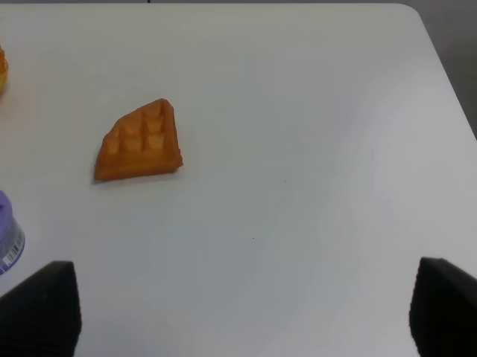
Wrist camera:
Would the hand remain short of the bakery following a 6 inches forward move along its axis? (Y/N) Y
How far left or right should I steer the arm to line up with the bakery (inches)? Count right as positive. -3.6
